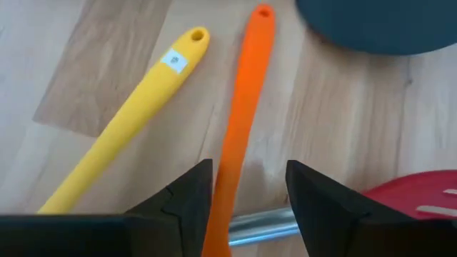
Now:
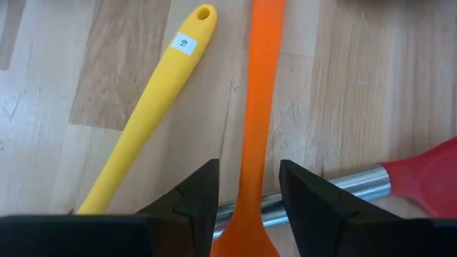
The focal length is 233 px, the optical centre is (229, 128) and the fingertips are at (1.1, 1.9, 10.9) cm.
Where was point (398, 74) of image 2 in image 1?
[359, 120]
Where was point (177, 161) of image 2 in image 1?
[149, 174]
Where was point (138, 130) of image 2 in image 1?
[116, 136]
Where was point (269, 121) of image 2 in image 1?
[247, 144]
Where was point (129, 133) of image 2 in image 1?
[106, 138]
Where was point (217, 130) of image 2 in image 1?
[193, 149]
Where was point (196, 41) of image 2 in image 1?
[186, 60]
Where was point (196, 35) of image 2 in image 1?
[188, 54]
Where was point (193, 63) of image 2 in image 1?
[181, 80]
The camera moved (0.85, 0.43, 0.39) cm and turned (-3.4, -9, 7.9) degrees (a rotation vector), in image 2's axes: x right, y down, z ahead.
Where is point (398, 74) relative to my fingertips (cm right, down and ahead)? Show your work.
Match in image 1: (359, 120)
Lens distortion: small
Corrected for the turn = (359, 120) rotated by (3.4, 9, -7.9) degrees = (409, 82)
Parallax in x = 409 - 398 = 11 px
Pixels from centre = 409 - 229 = 180 px
Depth = (focal length * move right - pixels from centre * move ahead) / parallax = (233 * 0.85 - 180 * 0.39) / 11 = (198.05 - 70.2) / 11 = 127.85 / 11 = 11.6 cm
Right of the camera ≈ 8.6 cm
Down from the camera ≈ -2.7 cm
Offset = (right, down, depth) - fingertips = (8.6, -2.7, 11.6) - (1.1, 1.9, 10.9) = (7.5, -4.6, 0.7) cm
Between the fingers? no
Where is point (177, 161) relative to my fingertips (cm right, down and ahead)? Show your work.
Match in image 1: (149, 174)
Lens distortion: small
Corrected for the turn = (149, 174) rotated by (3.4, 9, -7.9) degrees = (194, 166)
Parallax in x = 194 - 177 = 17 px
Pixels from centre = 194 - 229 = -35 px
Depth = (focal length * move right - pixels from centre * move ahead) / parallax = (233 * 0.85 - (-35) * 0.39) / 17 = (198.05 - (-13.65)) / 17 = 211.7 / 17 = 12.5 cm
Right of the camera = (x - centre x) * depth / focal length = (177 - 229) * 12.5 / 233 = -2.8 cm
Down from the camera = (y - centre y) * depth / focal length = (161 - 128) * 12.5 / 233 = 1.8 cm
Offset = (right, down, depth) - fingertips = (-2.8, 1.8, 12.5) - (1.1, 1.9, 10.9) = (-3.9, -0.1, 1.6) cm
Between the fingers? no
